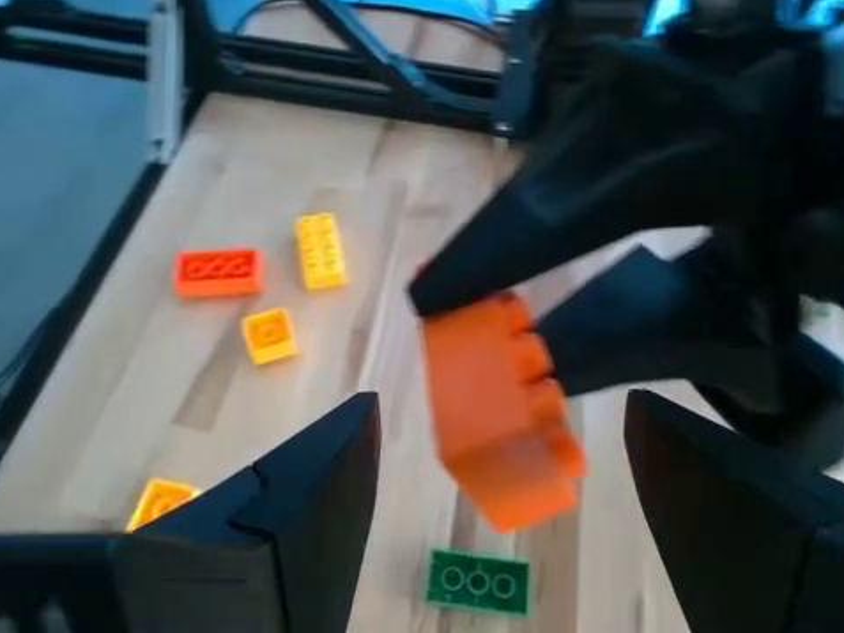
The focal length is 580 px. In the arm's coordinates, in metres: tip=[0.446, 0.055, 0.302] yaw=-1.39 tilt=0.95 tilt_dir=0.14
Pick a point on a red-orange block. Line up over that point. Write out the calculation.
Red-orange block: pixel (218, 273)
Where the gripper would land: (509, 419)
Gap right in the picture ≈ -0.184 m
Gap up in the picture ≈ 0.234 m
Picture right, in the arm's axes = (cos(yaw), sin(yaw)) = (cos(-1.39), sin(-1.39)) = (0.180, -0.984)
Picture up, in the arm's axes = (-sin(yaw), cos(yaw)) = (0.984, 0.180)
Move = gap right * picture right + gap up * picture up = -0.184 * (0.180, -0.984) + 0.234 * (0.984, 0.180) = (0.197, 0.223) m
Goal = tip + move = (0.446, 0.055) + (0.197, 0.223) = (0.643, 0.278) m
Length of the move = sqrt(0.197^2 + 0.223^2) = 0.298 m
Lined up already (within 0.02 m)? 0.298 >= 0.02, so no
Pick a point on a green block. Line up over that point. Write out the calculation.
Green block: pixel (482, 582)
Where the gripper would land: (509, 419)
Gap right in the picture ≈ 0.023 m (as if seen from straight overhead; perspective puts the point's pixel left of the landing spot)
Gap up in the picture ≈ 0.015 m (as if seen from straight overhead; perspective puts the point's pixel below the landing spot)
Picture right, in the arm's axes = (cos(yaw), sin(yaw)) = (cos(-1.39), sin(-1.39)) = (0.180, -0.984)
Picture up, in the arm's axes = (-sin(yaw), cos(yaw)) = (0.984, 0.180)
Move = gap right * picture right + gap up * picture up = 0.023 * (0.180, -0.984) + 0.015 * (0.984, 0.180) = (0.019, -0.020) m
Goal = tip + move = (0.446, 0.055) + (0.019, -0.020) = (0.465, 0.035) m
Length of the move = sqrt(0.019^2 + (-0.020)^2) = 0.028 m
Lined up already (within 0.02 m)? 0.028 >= 0.02, so no
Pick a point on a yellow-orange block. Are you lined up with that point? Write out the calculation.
Yellow-orange block: pixel (269, 335)
Where the gripper would land: (509, 419)
Gap right in the picture ≈ -0.136 m
Gap up in the picture ≈ 0.183 m
Picture right, in the arm's axes = (cos(yaw), sin(yaw)) = (cos(-1.39), sin(-1.39)) = (0.180, -0.984)
Picture up, in the arm's axes = (-sin(yaw), cos(yaw)) = (0.984, 0.180)
Move = gap right * picture right + gap up * picture up = -0.136 * (0.180, -0.984) + 0.183 * (0.984, 0.180) = (0.156, 0.167) m
Goal = tip + move = (0.446, 0.055) + (0.156, 0.167) = (0.602, 0.222) m
Length of the move = sqrt(0.156^2 + 0.167^2) = 0.229 m
Lined up (within 0.02 m)? 0.229 >= 0.02, so no
